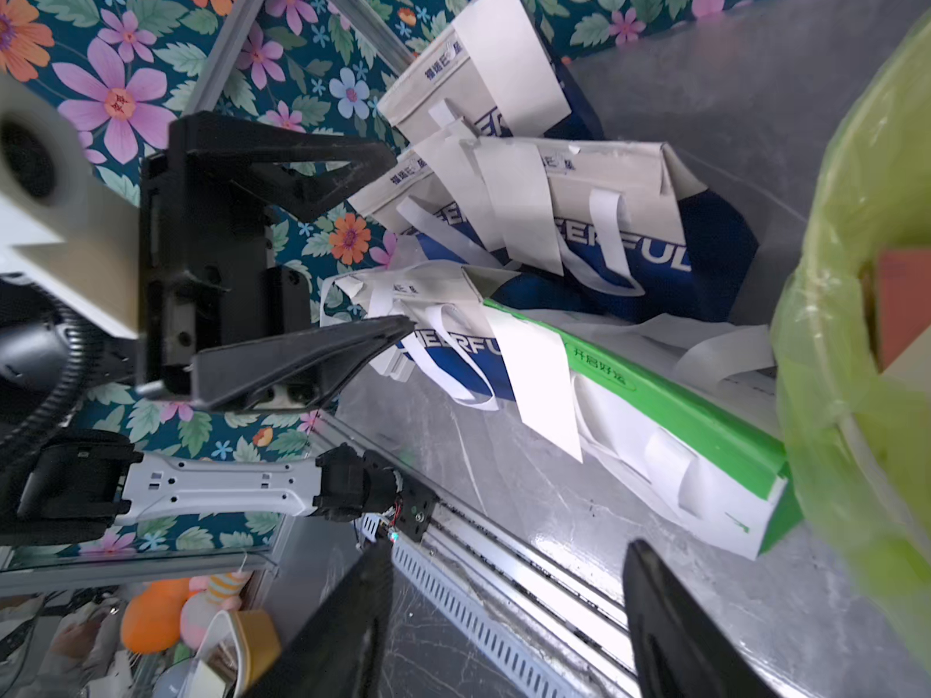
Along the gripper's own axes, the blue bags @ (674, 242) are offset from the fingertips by 12.9cm to the right, 1.9cm up and 22.7cm forward.
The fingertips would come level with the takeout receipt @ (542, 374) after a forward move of 17.9cm.
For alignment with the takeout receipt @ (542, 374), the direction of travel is right.
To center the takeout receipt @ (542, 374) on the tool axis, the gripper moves 3.1cm to the right and 5.9cm down.
